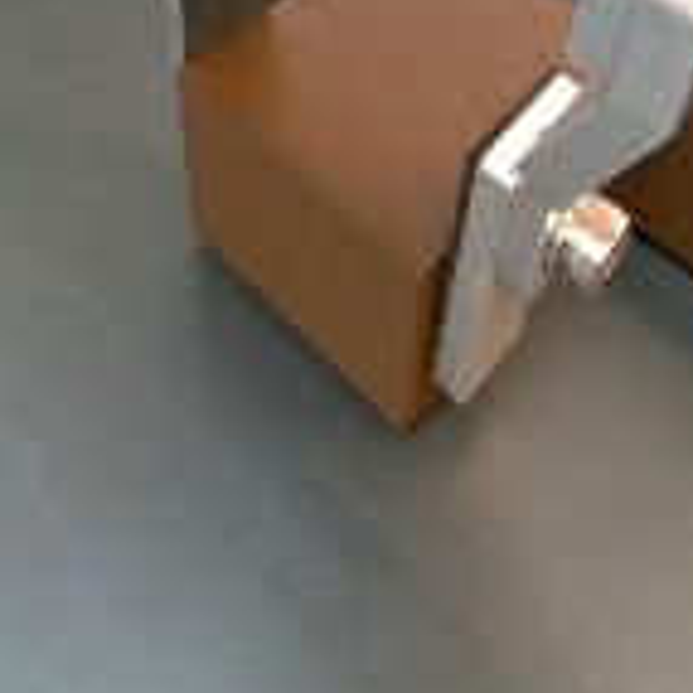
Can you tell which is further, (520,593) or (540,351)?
(540,351)

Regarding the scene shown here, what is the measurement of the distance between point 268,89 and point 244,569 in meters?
0.07

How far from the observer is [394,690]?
11.8 cm

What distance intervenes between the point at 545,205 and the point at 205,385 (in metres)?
0.07

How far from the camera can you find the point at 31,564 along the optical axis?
125mm

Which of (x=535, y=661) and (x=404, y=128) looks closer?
(x=535, y=661)

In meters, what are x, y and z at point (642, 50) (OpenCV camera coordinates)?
(0.037, -0.028, 0.098)

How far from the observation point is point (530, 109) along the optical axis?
123 mm

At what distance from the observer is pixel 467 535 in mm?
133

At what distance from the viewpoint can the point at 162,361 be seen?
5.89 inches

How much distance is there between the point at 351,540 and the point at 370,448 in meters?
0.01

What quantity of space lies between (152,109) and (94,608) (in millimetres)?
105

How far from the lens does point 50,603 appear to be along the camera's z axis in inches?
4.80

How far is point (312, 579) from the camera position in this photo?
12.7 cm

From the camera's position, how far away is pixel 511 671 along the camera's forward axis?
4.78 inches

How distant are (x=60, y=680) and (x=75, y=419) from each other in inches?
1.56

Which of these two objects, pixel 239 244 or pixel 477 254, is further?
pixel 239 244

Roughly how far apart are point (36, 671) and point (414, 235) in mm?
83

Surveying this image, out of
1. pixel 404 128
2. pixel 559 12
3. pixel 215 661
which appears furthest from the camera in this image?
pixel 559 12

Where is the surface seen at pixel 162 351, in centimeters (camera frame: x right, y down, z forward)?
(-3.7, 0.1, 15.1)

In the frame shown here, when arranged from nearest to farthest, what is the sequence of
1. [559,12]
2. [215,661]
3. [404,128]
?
[215,661] → [404,128] → [559,12]

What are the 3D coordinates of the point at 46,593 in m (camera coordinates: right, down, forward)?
(-0.050, 0.031, 0.123)

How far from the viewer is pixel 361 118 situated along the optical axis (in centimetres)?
15.2
